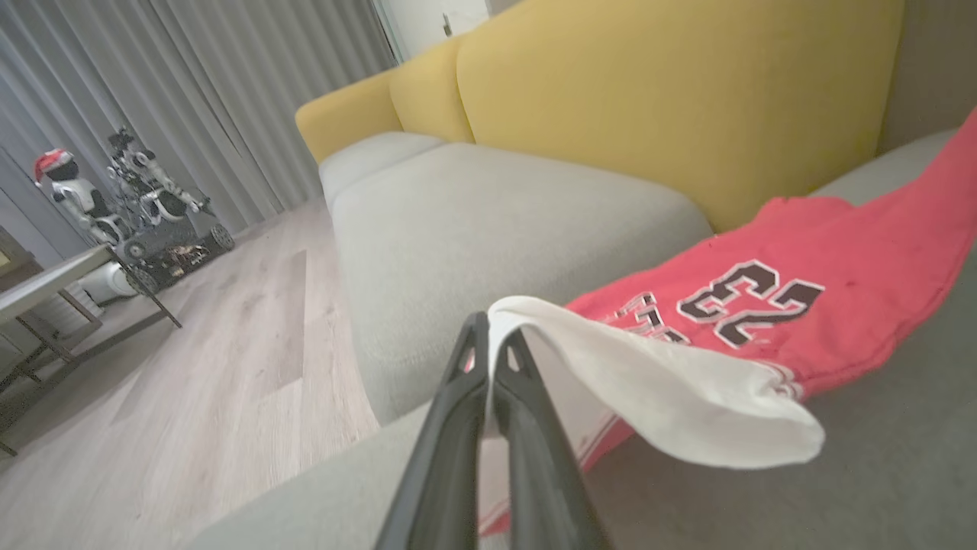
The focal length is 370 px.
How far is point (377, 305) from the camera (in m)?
0.55
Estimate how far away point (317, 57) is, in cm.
284.7
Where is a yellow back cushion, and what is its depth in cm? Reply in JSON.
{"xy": [714, 96], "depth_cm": 50.4}
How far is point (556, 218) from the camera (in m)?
0.56
